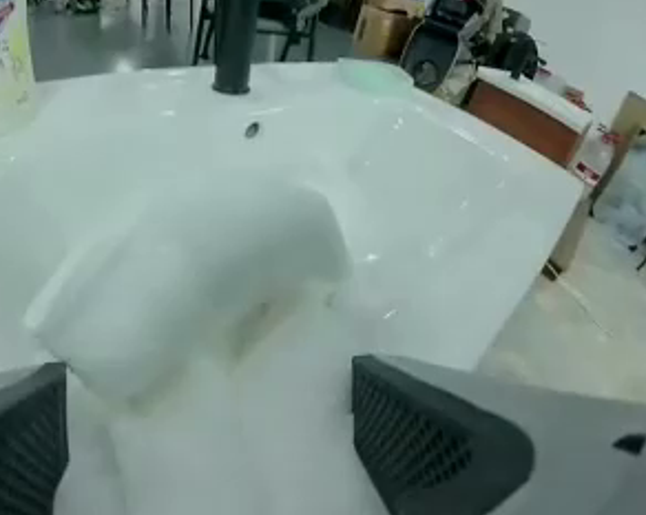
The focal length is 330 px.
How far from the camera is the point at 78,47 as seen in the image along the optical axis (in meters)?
1.816

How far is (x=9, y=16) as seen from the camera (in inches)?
5.19

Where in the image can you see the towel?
(191, 279)

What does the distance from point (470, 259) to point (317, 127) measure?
21.1cm

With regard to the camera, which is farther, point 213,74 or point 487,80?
point 487,80

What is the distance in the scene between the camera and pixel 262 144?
301 millimetres

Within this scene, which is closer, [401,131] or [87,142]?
[87,142]

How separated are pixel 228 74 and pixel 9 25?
228 millimetres

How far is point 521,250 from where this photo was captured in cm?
27.8

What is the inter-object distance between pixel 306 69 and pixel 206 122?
0.814 ft

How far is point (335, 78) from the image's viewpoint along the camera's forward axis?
47.2 cm

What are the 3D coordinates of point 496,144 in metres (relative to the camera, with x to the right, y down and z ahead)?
(0.251, -0.148, 0.460)

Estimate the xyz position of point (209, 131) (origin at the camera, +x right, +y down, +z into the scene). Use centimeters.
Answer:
(-10.1, -11.6, 28.0)

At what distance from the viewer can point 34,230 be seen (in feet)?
0.472

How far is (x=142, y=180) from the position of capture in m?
0.210

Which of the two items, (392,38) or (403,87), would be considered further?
(392,38)

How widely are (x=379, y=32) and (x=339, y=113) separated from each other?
362.3 cm

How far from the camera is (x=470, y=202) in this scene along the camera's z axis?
0.320m
